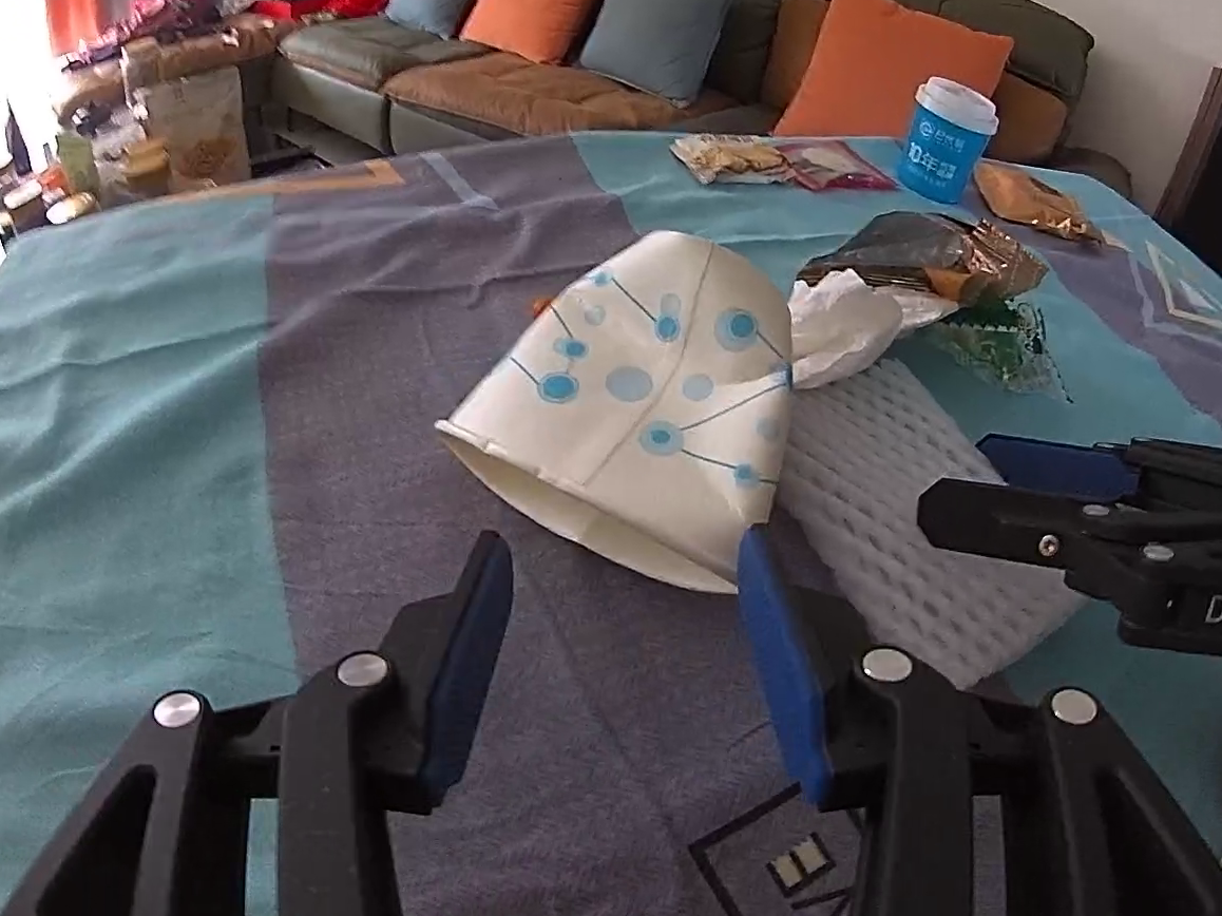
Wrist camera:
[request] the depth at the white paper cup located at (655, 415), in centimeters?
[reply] About 15.7 cm.
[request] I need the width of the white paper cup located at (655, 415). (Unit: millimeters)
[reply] About 73 mm.
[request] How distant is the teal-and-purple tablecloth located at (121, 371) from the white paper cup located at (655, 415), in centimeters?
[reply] About 18.9 cm.
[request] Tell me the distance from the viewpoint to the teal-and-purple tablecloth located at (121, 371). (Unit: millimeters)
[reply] About 181 mm.
